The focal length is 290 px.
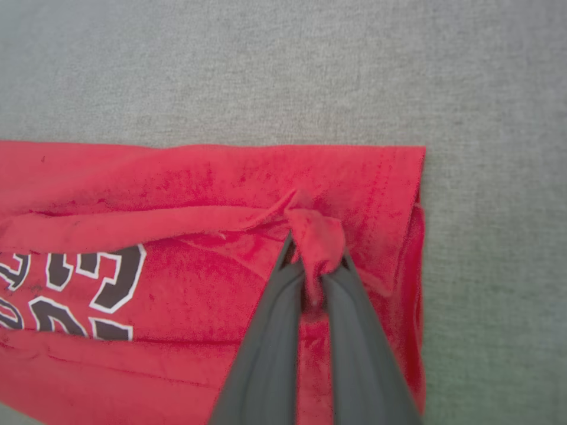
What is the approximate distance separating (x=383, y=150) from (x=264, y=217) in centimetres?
6.0

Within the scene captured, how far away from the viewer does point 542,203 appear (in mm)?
100

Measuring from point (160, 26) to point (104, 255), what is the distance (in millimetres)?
163

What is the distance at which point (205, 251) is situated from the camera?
14.6cm

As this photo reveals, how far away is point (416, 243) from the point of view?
4.42 inches

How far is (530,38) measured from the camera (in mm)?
114

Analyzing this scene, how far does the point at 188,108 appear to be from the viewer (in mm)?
175

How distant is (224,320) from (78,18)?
302mm

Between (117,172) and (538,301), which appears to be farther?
(117,172)

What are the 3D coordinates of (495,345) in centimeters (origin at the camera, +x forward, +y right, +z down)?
(9.8, 7.8, 4.9)

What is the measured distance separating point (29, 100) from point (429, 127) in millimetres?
310

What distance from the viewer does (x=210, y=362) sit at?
0.133 meters

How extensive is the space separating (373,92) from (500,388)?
0.133 meters

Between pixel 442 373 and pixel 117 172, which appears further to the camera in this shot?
pixel 117 172

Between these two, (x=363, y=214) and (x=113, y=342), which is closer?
(x=363, y=214)

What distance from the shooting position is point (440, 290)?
10.7cm

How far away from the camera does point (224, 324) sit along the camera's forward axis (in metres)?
0.136

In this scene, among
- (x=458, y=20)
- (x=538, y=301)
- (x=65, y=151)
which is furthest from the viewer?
(x=65, y=151)

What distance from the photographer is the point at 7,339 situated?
0.190 metres

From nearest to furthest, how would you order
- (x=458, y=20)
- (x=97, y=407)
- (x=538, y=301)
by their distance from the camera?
1. (x=538, y=301)
2. (x=458, y=20)
3. (x=97, y=407)

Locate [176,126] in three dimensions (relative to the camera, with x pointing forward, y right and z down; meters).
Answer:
(0.174, -0.062, -0.051)

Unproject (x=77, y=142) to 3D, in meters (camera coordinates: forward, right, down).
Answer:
(0.207, -0.141, -0.048)

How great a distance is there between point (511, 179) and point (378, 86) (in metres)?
0.072
